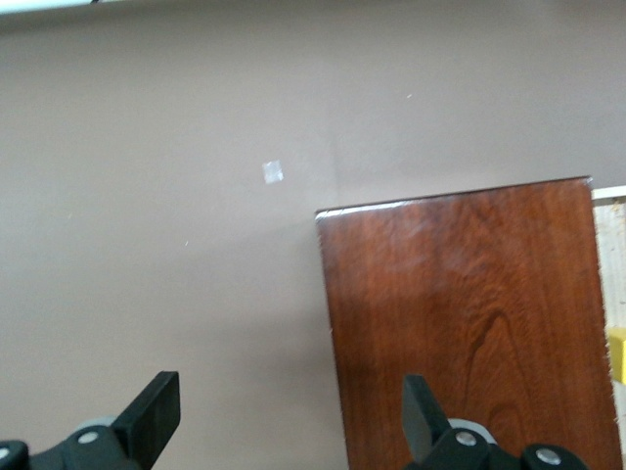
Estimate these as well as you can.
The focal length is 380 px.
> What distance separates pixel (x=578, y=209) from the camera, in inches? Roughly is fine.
14 inches
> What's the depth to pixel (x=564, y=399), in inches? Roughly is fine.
14 inches
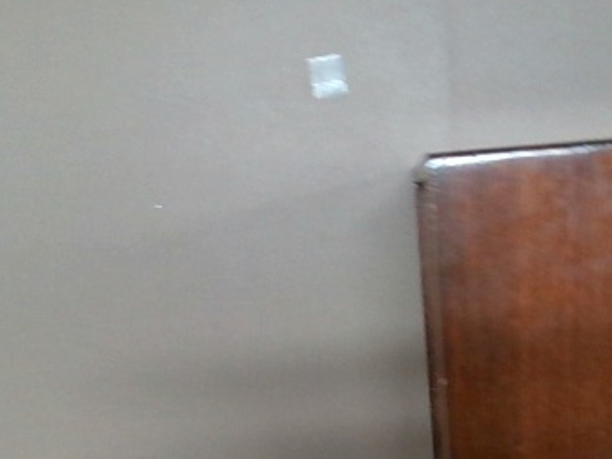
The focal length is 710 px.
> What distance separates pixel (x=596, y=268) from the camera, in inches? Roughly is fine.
13 inches
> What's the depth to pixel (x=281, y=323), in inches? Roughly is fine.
22 inches
